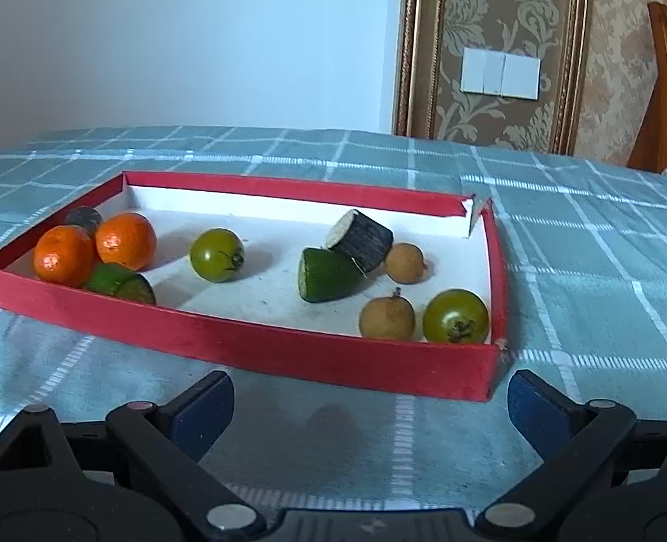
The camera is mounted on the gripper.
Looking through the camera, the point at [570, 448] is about 6.8 centimeters away.
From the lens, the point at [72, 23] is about 76.5 centimeters away.
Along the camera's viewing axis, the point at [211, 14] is 80.3 centimeters out.
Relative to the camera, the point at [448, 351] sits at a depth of 19.5 centimeters.
